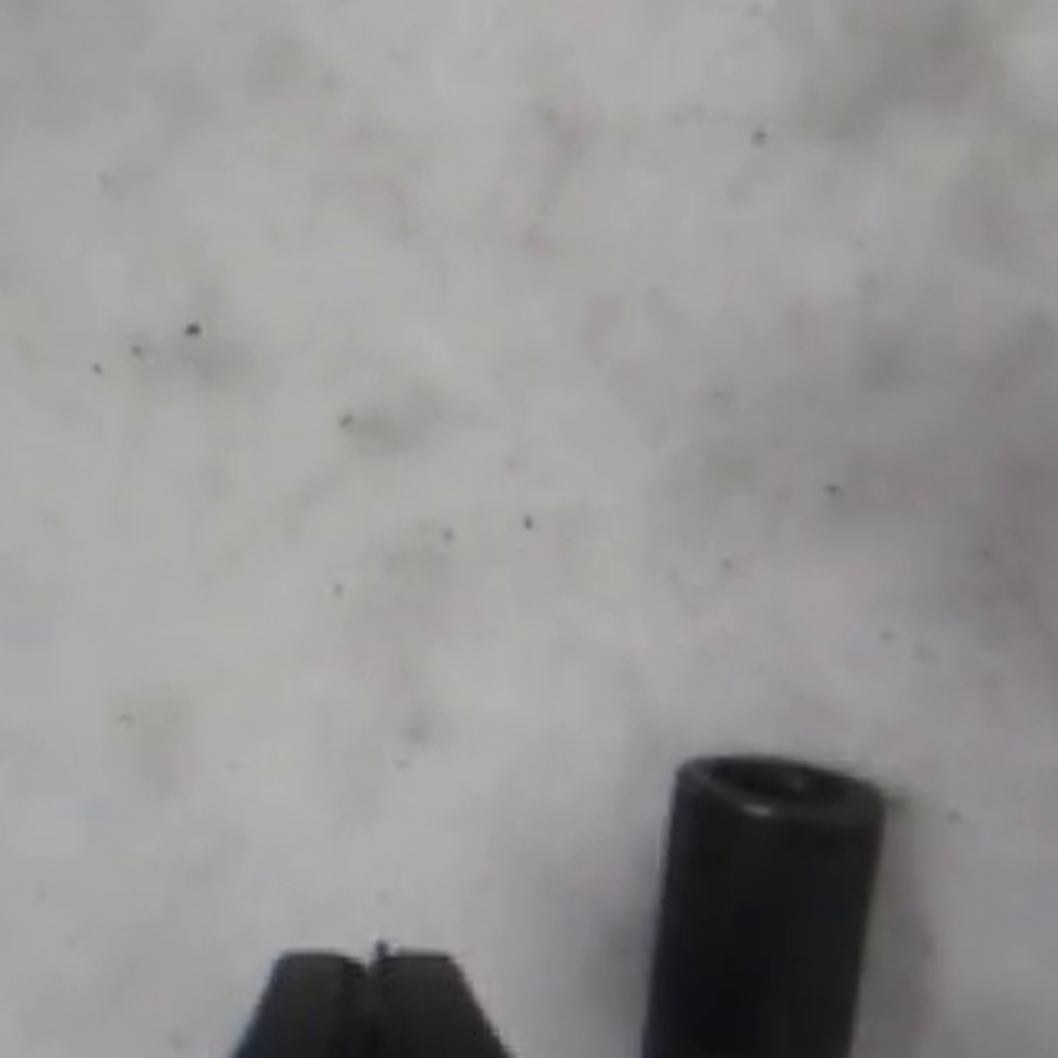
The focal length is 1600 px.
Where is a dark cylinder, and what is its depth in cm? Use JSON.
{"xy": [772, 840], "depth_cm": 13.4}
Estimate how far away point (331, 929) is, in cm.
16.2
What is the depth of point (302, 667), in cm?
15.9
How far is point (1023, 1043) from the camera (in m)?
0.146
